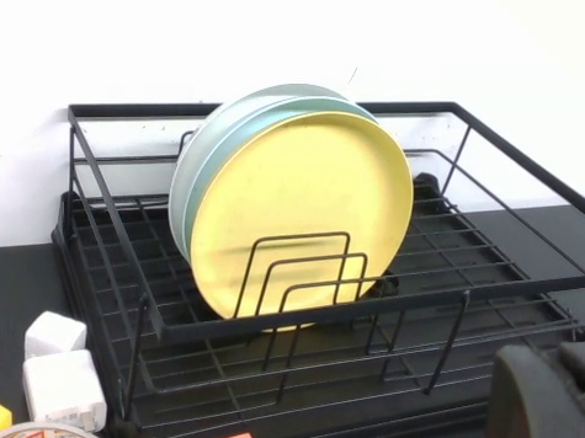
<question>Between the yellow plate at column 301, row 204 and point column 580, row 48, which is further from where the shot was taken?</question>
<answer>Looks like point column 580, row 48.</answer>
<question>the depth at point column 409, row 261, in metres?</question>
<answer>About 0.792 metres from the camera.</answer>
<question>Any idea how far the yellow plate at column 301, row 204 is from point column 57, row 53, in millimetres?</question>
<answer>My estimate is 249 millimetres.</answer>
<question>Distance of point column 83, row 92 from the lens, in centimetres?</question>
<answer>Roughly 66.3 centimetres from the viewpoint.</answer>
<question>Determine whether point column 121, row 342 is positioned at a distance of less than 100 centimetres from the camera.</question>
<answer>yes</answer>
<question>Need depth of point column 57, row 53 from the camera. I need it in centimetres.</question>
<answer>About 63.7 centimetres from the camera.</answer>
